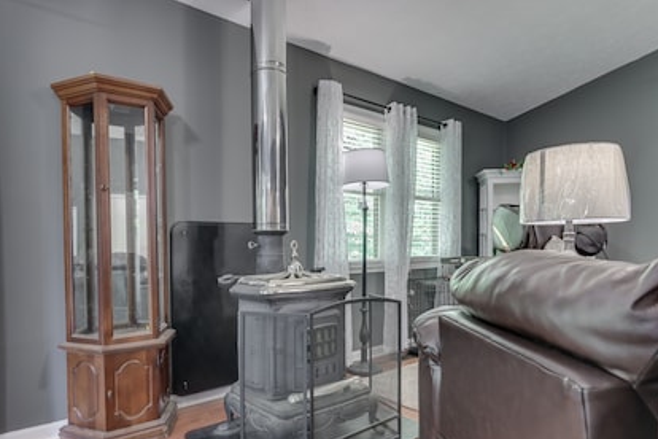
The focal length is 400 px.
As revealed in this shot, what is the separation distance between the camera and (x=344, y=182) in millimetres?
3062

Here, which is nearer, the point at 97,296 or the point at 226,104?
the point at 97,296

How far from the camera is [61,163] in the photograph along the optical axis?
6.98 ft

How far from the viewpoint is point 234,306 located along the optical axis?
2.70 metres

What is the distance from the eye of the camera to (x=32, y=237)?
6.69ft

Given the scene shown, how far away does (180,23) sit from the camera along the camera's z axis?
262 cm

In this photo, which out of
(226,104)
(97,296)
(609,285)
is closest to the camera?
(609,285)

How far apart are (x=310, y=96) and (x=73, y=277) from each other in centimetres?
216

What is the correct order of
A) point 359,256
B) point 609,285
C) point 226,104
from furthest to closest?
point 359,256
point 226,104
point 609,285

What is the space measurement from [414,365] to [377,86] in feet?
8.24

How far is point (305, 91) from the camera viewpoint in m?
3.26

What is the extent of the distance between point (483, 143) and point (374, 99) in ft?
6.22

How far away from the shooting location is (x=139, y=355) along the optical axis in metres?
2.02

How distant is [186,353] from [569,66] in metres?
4.37

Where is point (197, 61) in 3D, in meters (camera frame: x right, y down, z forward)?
(-0.88, -1.04, 2.69)

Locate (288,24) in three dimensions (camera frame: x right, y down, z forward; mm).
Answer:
(-309, -1394, 2996)

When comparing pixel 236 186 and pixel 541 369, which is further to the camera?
pixel 236 186

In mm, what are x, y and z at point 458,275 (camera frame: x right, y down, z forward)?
(362, 164, 1153)

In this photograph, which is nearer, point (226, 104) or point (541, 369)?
point (541, 369)

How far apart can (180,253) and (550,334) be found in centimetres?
223

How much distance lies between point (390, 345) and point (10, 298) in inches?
113

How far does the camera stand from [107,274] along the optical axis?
6.60 feet

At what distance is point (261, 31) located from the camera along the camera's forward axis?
2.37m
